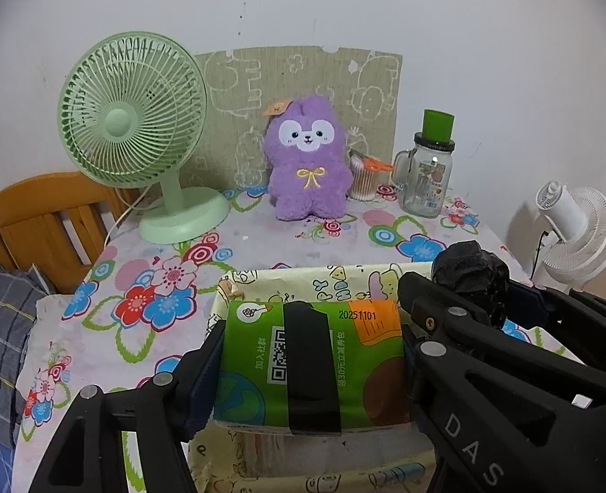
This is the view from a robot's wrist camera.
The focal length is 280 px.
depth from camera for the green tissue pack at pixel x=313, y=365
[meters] 0.093 m.
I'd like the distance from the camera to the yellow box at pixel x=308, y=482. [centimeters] 9.1 cm.
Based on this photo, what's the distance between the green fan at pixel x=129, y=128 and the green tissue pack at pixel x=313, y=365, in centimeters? 32.0 cm.
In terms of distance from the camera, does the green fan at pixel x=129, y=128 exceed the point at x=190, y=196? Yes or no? No.
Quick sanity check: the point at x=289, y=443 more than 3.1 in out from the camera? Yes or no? Yes.
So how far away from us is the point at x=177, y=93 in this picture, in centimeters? 25.9 cm.
